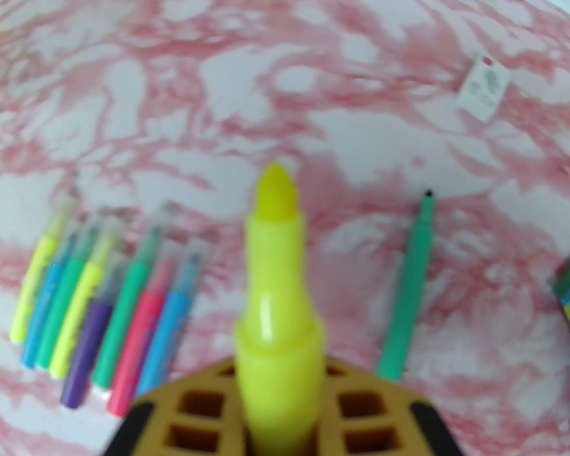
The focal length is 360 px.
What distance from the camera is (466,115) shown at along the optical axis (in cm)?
22.2

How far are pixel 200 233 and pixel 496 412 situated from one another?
0.777ft

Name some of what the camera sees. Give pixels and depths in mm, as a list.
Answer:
- yellow pen (276, 281): 53 mm
- single green pen (408, 281): 193 mm

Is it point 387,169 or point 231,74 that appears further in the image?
point 231,74

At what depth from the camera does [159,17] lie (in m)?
0.261

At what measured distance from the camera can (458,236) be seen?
206 mm

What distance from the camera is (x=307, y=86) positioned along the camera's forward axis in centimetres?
23.4

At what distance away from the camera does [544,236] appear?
200 mm

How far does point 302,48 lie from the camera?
241mm

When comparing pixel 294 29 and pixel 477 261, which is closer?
pixel 477 261

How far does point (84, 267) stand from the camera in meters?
0.208

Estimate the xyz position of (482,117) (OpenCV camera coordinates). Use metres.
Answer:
(0.144, -0.077, 0.216)

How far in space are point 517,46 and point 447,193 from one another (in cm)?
17.8

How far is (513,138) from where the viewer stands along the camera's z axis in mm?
216

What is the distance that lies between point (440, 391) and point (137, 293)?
7.83 inches

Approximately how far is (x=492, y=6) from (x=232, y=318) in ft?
1.180

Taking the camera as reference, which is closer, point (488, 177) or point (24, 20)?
point (488, 177)

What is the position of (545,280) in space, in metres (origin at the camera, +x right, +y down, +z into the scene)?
(0.184, 0.042, 0.193)
